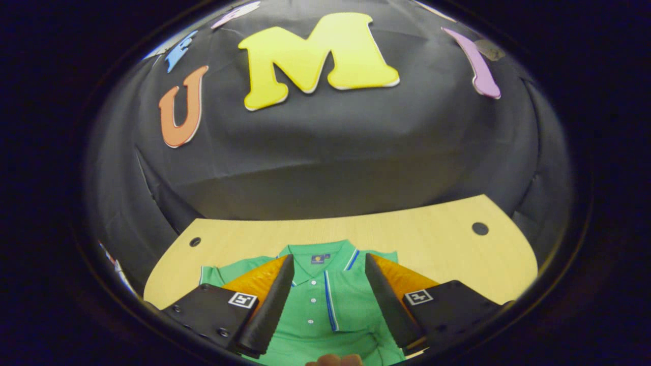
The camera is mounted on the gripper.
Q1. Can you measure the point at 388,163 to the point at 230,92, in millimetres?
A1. 440 millimetres

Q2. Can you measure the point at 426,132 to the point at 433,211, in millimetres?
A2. 242 millimetres

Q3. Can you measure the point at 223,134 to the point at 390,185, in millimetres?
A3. 450 millimetres

